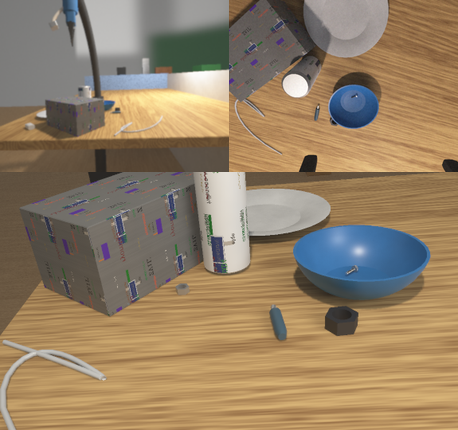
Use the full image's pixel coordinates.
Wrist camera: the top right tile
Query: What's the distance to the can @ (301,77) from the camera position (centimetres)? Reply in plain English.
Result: The estimated depth of the can @ (301,77) from the camera is 28.2 centimetres.
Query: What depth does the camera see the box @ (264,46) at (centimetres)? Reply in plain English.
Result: Seen from the camera, the box @ (264,46) lies at a depth of 30.2 centimetres.
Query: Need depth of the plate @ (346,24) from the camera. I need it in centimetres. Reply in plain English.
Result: The distance from the camera to the plate @ (346,24) is 36.8 centimetres.
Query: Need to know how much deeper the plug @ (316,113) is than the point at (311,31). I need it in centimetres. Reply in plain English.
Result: Behind the point at (311,31), at a greater camera distance, sits the plug @ (316,113), by 8.7 centimetres.
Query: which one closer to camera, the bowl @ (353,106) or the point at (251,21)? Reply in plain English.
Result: The bowl @ (353,106) and the point at (251,21) differ in depth, and the closer of them is the point at (251,21).
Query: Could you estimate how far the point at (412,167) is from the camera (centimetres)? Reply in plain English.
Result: In camera coordinates, the point at (412,167) has a depth of 53.8 centimetres.
